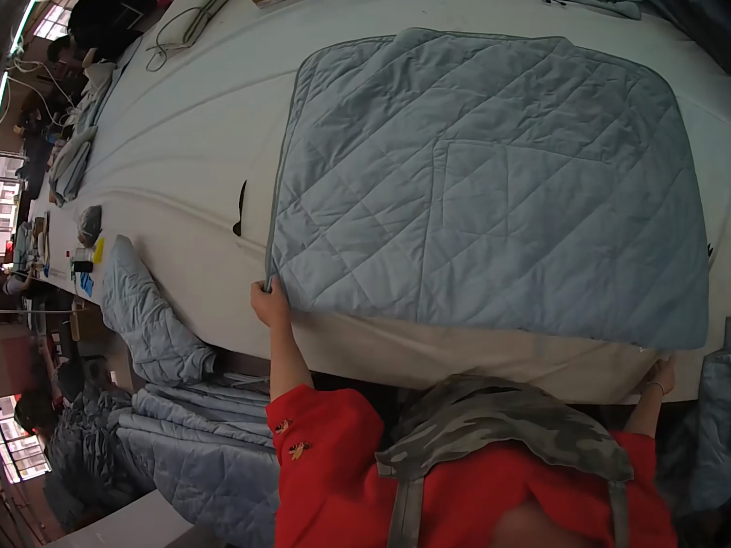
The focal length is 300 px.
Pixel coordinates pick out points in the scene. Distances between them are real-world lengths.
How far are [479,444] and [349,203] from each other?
0.511m

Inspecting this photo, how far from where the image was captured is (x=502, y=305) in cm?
48.6

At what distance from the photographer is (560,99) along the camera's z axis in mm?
460

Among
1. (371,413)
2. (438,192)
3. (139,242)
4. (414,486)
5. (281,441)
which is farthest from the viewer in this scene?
(139,242)

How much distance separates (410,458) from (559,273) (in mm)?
412

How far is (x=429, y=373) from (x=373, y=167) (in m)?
0.433

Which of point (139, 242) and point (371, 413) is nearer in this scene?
point (371, 413)

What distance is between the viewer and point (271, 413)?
38.3 centimetres

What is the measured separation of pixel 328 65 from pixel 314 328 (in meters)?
0.652

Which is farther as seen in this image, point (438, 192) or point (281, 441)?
point (438, 192)

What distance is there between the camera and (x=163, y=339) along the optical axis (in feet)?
2.260

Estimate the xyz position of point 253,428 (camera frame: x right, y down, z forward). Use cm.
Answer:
(-26.5, 36.4, 60.8)

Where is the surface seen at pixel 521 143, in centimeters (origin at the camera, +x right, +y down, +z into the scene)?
(30.7, -26.0, 49.3)

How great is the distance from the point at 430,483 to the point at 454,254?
40.8 centimetres

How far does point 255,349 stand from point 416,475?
577 millimetres

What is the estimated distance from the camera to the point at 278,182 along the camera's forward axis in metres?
0.656

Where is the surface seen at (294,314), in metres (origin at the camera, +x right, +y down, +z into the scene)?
(-0.166, 0.094, 0.687)

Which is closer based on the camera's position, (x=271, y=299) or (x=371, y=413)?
(x=371, y=413)

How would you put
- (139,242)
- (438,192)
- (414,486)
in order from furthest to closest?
(139,242) → (438,192) → (414,486)

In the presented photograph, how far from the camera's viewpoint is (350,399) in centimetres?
37.9

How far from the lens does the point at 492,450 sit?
185mm

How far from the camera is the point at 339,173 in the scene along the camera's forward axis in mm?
617

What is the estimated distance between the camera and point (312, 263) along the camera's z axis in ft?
2.014
